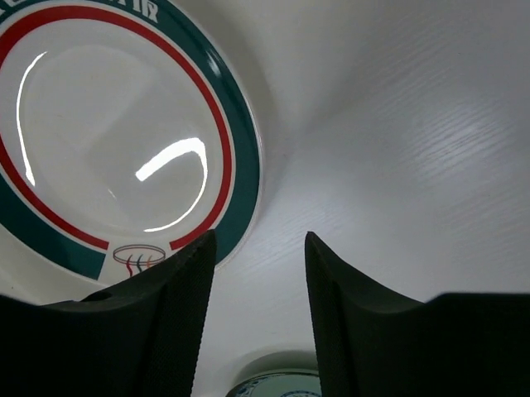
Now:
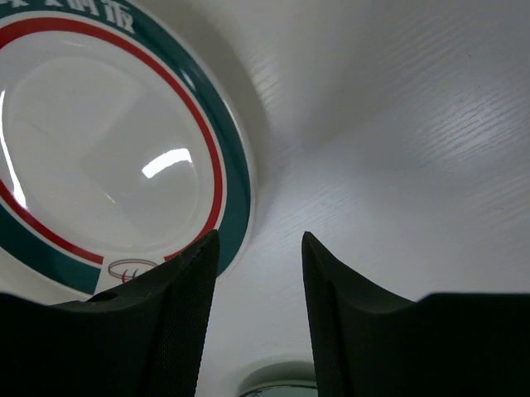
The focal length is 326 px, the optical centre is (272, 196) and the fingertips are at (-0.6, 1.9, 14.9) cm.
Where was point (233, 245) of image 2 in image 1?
[236, 232]
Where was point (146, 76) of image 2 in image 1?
[164, 63]
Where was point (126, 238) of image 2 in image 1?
[132, 224]
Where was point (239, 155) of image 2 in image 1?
[250, 141]
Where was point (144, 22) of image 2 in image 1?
[170, 11]
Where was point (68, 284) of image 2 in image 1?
[72, 268]
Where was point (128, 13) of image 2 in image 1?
[154, 3]
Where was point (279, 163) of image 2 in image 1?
[285, 155]
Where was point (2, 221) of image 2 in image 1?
[10, 203]
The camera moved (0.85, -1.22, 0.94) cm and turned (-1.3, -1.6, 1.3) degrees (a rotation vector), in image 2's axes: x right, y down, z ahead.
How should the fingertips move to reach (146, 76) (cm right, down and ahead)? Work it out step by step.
Same point in image 1: (164, 63)
Lens distortion: small
With the camera's turn undone = (164, 63) rotated by (1.3, 1.6, -1.3) degrees = (170, 58)
Parallax in x = 170 − 146 = 24 px
Pixels from centre = 170 − 272 = -102 px
Depth = (focal length × move right − pixels from centre × move ahead) ÷ parallax = (326 × 0.85 − (-102) × 0.94) ÷ 24 = (277.1 − (-95.88)) ÷ 24 = 372.98 ÷ 24 = 15.5 cm
Right of the camera = (x − centre x) × depth ÷ focal length = (146 − 272) × 15.5 ÷ 326 = -6.0 cm
Down from the camera = (y − centre y) × depth ÷ focal length = (76 − 196) × 15.5 ÷ 326 = -5.7 cm
From the fingertips = (right, down, depth) − fingertips = (-6.0, -5.7, 15.5) − (-0.6, 1.9, 14.9) = (-5.4, -7.6, 0.6) cm
Between the fingers? no
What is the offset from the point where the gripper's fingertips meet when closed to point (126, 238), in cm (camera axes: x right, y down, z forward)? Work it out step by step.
Same point in image 1: (132, 224)
Lens distortion: small
With the camera's turn undone = (132, 224) rotated by (1.3, 1.6, -1.3) degrees = (143, 219)
Parallax in y = 219 − 238 = -19 px
Pixels from centre = 219 − 196 = 23 px
Depth = (focal length × move down − pixels from centre × move ahead) ÷ parallax = (326 × (-1.22) − 23 × 0.94) ÷ (-19) = (-397.72 − 21.62) ÷ (-19) = -419.34 ÷ (-19) = 22.1 cm
Right of the camera = (x − centre x) × depth ÷ focal length = (126 − 272) × 22.1 ÷ 326 = -9.9 cm
Down from the camera = (y − centre y) × depth ÷ focal length = (238 − 196) × 22.1 ÷ 326 = 2.8 cm
From the fingertips = (right, down, depth) − fingertips = (-9.9, 2.8, 22.1) − (-0.6, 1.9, 14.9) = (-9.3, 0.9, 7.2) cm
Between the fingers? no
